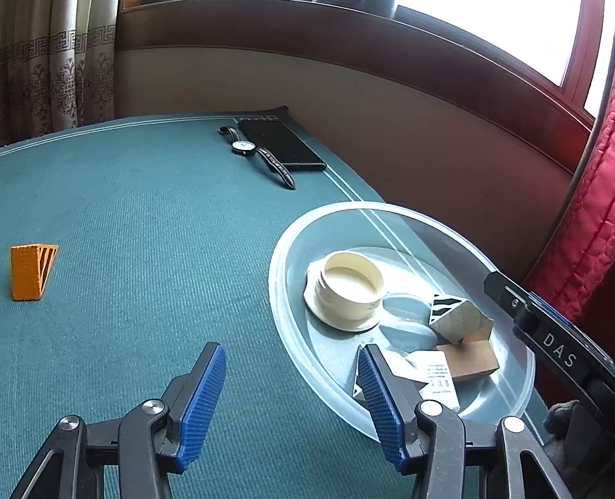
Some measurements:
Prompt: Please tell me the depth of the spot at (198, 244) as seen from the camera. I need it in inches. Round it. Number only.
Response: 9

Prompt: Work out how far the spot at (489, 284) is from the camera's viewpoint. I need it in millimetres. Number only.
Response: 179

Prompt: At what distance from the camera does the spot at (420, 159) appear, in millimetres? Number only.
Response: 521

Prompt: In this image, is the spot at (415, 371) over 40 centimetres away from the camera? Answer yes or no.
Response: no

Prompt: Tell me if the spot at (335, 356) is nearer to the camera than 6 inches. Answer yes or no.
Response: no

